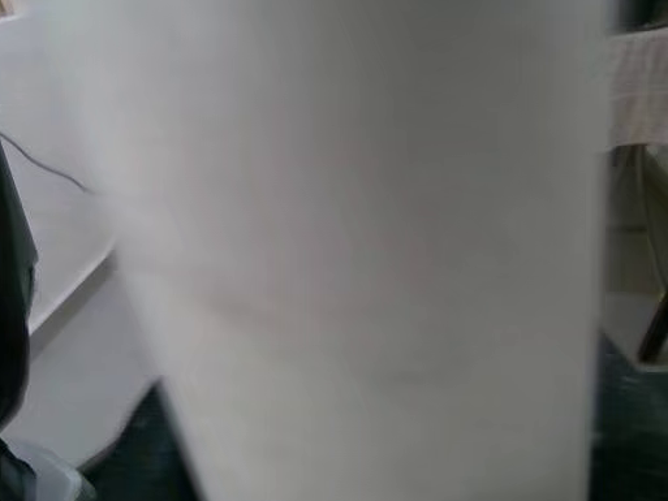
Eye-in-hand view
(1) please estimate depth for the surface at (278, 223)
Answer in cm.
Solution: about 5.7cm
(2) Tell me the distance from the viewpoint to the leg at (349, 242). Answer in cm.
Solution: about 5.6cm
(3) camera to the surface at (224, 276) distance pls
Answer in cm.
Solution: about 6.2cm
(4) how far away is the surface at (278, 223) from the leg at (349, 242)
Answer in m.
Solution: about 0.008m
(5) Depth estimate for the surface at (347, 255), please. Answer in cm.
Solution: about 5.7cm
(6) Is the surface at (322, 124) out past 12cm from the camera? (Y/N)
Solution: N
